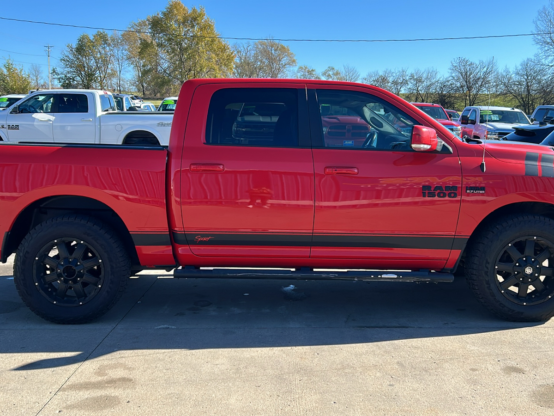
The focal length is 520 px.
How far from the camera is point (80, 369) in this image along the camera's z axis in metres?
3.45

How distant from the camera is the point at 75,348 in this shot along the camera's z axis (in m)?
3.77

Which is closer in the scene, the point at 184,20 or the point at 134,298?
the point at 134,298

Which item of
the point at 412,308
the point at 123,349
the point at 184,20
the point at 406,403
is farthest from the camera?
the point at 184,20

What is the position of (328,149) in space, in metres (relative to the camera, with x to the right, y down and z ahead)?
(0.40, -0.46, 4.08)

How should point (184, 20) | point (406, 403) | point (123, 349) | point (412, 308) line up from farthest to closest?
point (184, 20) > point (412, 308) > point (123, 349) > point (406, 403)

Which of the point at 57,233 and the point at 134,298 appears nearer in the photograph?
the point at 57,233

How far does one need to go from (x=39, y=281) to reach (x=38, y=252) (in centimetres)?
25

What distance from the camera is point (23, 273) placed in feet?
13.2

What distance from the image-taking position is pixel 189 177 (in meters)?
4.01

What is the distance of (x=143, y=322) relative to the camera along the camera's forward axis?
14.2ft

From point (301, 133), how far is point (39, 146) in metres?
2.11

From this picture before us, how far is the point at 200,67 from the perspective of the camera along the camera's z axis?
50578mm

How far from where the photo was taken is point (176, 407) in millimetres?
2996

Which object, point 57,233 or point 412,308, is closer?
point 57,233

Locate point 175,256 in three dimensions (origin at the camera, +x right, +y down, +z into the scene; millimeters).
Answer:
(-847, 401, 4266)

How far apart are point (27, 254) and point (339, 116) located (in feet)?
8.94

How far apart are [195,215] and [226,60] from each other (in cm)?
5192

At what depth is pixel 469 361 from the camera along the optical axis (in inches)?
143

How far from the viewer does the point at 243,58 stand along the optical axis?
6156cm

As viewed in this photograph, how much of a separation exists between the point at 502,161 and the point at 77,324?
12.0 ft

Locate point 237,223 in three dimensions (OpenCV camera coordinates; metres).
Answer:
(-0.31, 0.13, 4.09)

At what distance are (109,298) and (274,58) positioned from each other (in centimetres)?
6118
